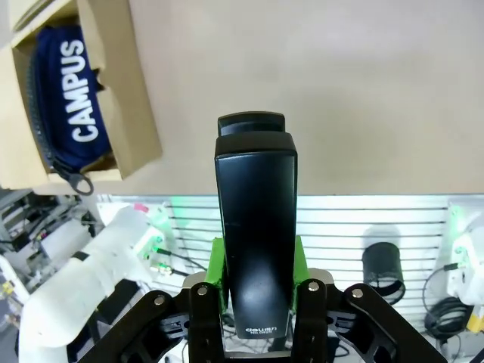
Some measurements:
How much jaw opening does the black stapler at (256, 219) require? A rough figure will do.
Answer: 0.03 m
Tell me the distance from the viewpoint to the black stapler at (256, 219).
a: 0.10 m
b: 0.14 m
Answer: a
